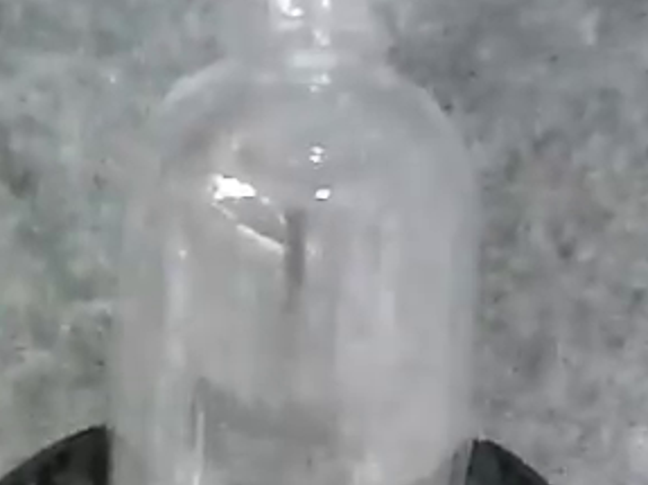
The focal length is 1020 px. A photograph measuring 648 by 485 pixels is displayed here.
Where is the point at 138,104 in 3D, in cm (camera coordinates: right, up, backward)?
(-2.4, 1.8, -13.4)

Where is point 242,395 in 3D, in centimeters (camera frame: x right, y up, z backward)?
(-1.0, -2.0, -13.0)

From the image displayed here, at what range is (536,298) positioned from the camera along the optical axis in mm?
151

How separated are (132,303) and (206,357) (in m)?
0.012

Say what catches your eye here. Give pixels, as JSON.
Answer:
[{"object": "clear uncapped bottle", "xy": [290, 305]}]

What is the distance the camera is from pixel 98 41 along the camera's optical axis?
13.2 centimetres

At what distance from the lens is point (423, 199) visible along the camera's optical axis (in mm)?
132

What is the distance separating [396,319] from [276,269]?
0.017m

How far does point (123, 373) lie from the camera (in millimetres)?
131

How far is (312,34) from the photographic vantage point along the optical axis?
13.2 centimetres

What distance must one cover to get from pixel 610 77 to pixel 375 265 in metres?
0.045

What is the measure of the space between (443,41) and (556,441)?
62mm

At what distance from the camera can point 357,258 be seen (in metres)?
0.130

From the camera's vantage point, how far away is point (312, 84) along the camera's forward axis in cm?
12.8

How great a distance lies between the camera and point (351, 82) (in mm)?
130
